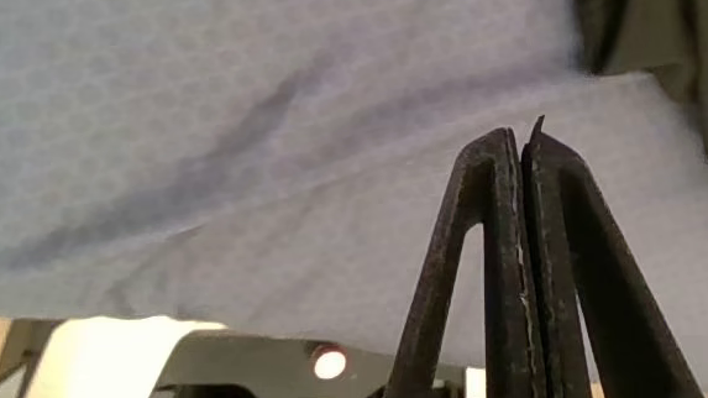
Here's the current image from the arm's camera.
Of point <179, 37> and point <120, 289>, the more distant from the viewpoint is point <120, 289>.
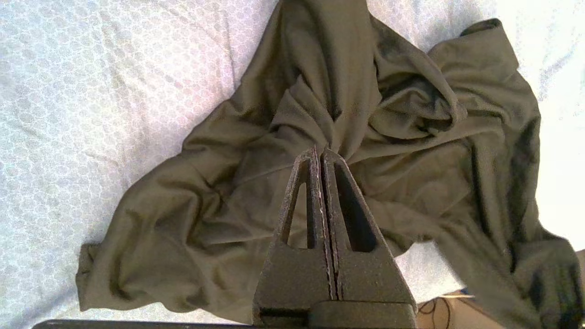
Of point <21, 146> and point <395, 17>, the more distant from the viewpoint is point <395, 17>.
